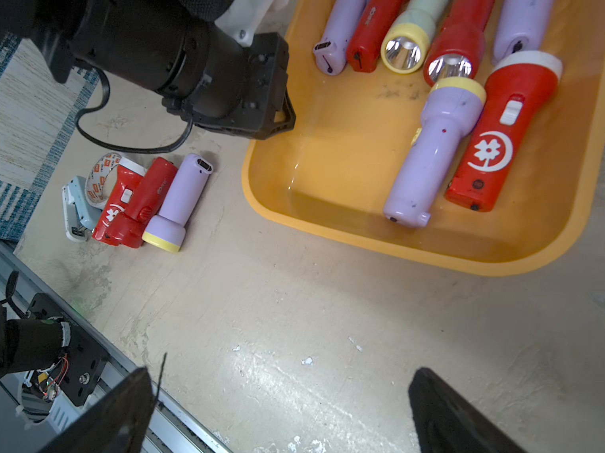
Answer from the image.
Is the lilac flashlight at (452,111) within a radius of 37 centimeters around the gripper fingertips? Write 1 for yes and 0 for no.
1
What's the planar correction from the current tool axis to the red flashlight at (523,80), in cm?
Shift 19.4 centimeters right and 9.7 centimeters up.
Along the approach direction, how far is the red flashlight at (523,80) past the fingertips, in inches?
About 7.3 inches along the axis.
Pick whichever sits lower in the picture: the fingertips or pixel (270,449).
Pixel (270,449) is lower in the picture.
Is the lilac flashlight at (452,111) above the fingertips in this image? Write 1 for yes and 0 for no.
1.
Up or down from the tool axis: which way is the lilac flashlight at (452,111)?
It's up.
